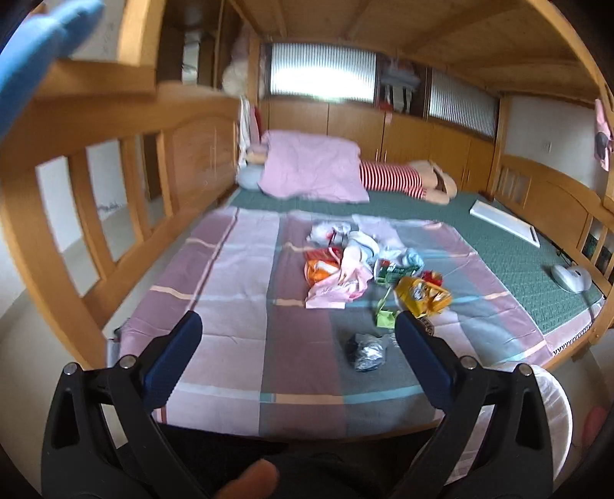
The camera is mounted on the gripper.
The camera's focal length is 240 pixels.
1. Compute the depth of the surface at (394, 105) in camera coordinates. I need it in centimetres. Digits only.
140.8
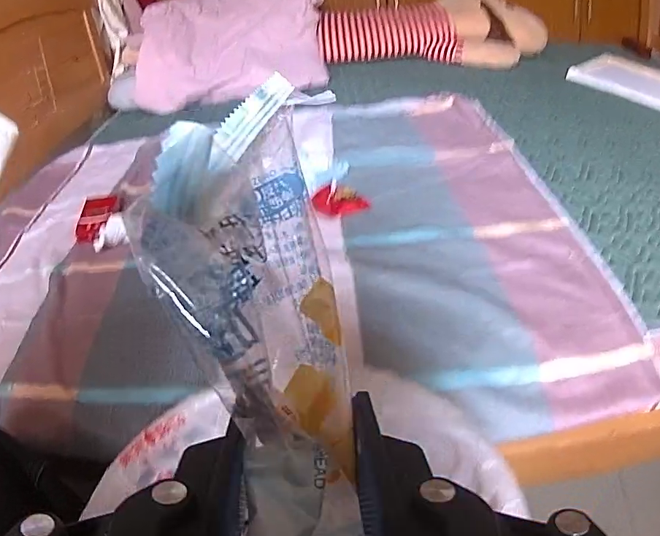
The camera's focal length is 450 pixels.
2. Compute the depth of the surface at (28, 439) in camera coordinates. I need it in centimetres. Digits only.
36.8
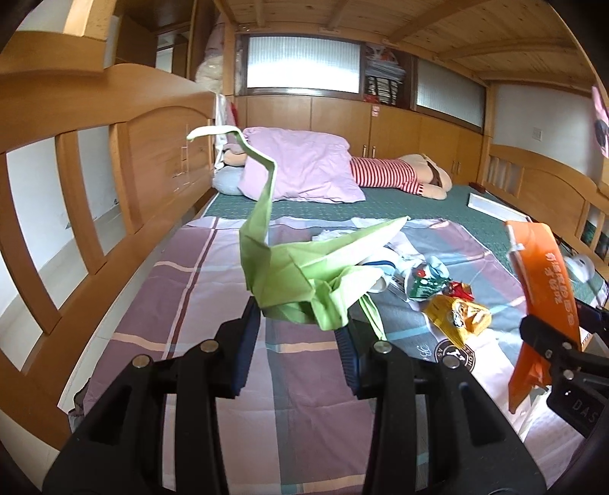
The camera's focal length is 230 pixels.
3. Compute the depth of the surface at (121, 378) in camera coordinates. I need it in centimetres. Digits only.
5.0
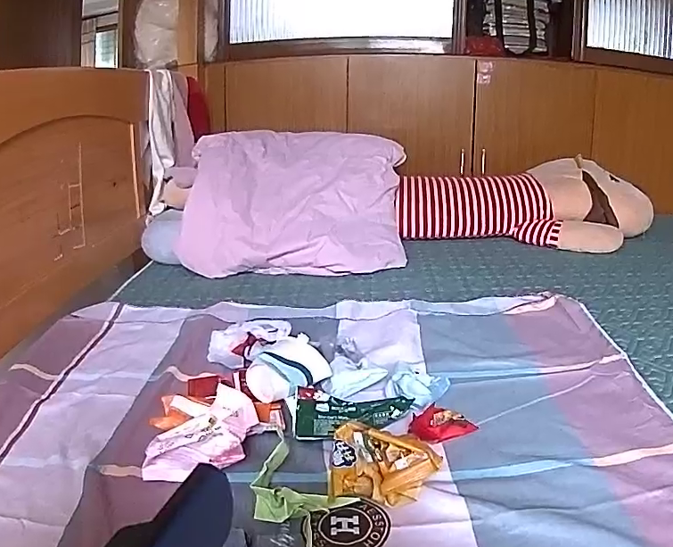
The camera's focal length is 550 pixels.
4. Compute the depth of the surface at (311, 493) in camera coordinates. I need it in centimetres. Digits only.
47.6
